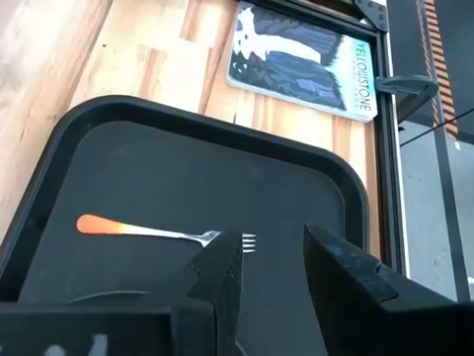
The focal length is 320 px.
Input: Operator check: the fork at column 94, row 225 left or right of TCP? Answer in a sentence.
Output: Relative to the end effector, the fork at column 94, row 225 falls on the left.
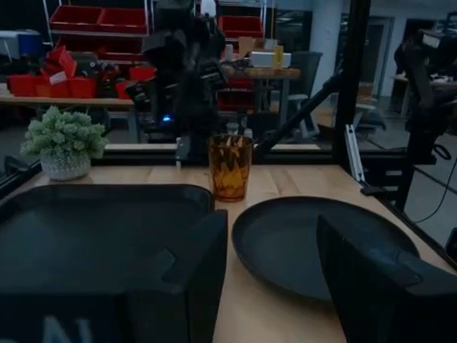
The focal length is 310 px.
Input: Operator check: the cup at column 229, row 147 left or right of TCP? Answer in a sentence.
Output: Relative to the end effector, the cup at column 229, row 147 falls on the left.
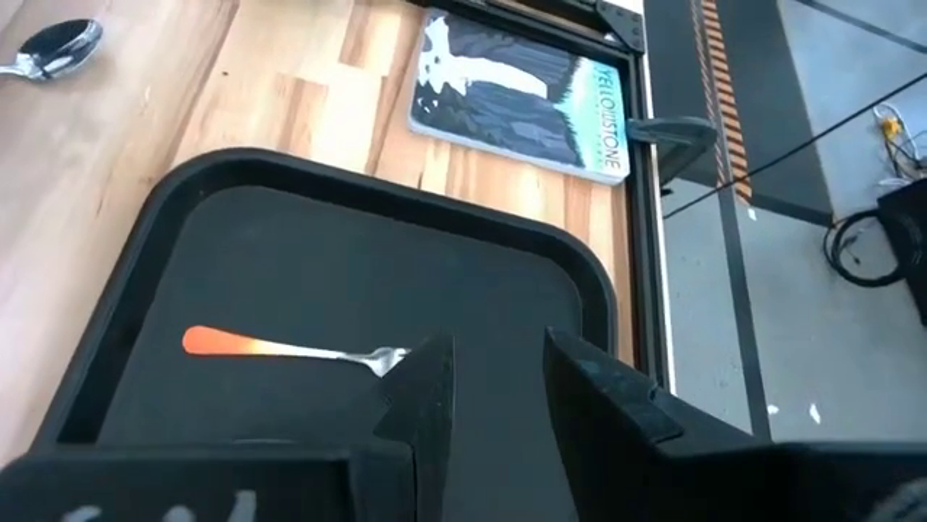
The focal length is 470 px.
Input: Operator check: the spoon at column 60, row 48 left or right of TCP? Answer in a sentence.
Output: Relative to the end effector, the spoon at column 60, row 48 falls on the left.
